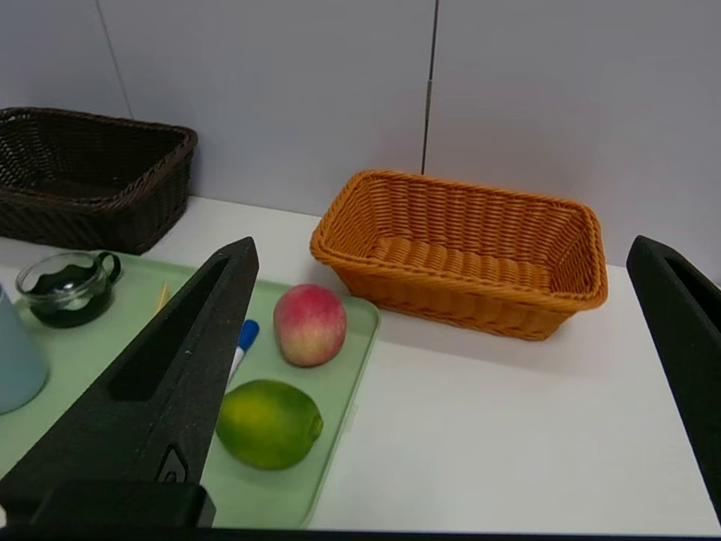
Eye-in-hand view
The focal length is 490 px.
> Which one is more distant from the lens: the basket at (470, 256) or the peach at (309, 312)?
basket
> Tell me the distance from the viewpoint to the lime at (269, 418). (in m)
0.360
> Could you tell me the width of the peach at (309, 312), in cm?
6.6
